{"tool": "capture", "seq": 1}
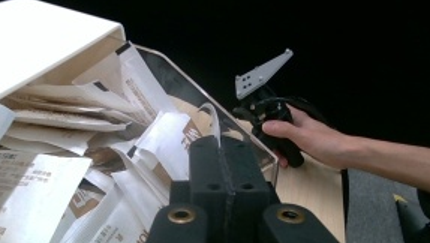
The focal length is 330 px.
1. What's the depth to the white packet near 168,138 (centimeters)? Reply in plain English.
16.3cm.
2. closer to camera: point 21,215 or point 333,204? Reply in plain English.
It looks like point 21,215 is nearer.
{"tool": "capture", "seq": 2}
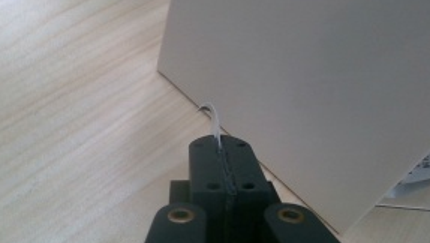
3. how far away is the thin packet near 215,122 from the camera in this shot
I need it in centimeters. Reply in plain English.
Estimated at 16.5cm.
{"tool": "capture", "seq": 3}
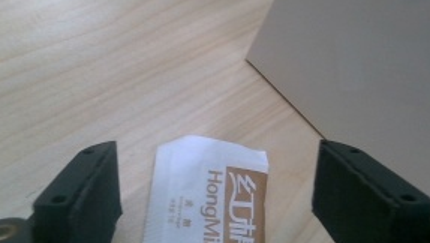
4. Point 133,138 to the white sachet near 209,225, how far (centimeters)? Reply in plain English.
Looks like 5.0cm.
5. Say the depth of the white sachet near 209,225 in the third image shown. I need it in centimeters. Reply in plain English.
About 12.4cm.
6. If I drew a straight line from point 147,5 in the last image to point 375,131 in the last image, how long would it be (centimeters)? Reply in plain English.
Just about 13.4cm.
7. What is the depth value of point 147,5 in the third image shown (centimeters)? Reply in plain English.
About 18.5cm from the camera.
